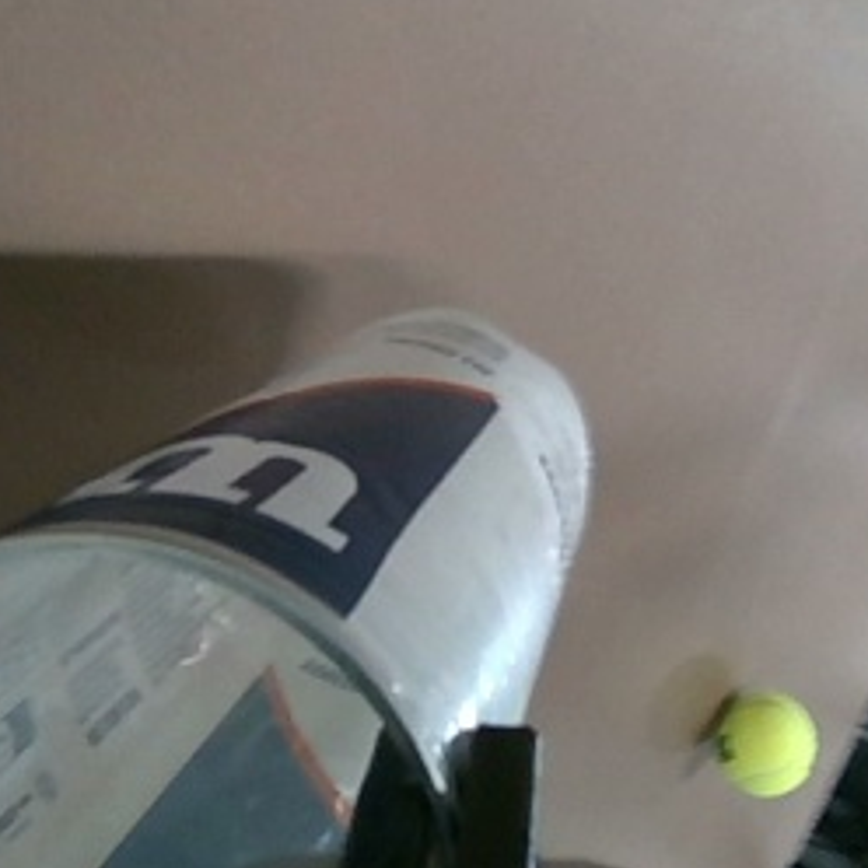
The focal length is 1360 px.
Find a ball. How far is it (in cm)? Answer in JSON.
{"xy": [764, 733], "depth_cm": 90.4}
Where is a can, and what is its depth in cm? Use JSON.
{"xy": [127, 698], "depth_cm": 20.1}
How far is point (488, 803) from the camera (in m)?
0.14
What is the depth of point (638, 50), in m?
0.43
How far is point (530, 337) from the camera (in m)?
0.45
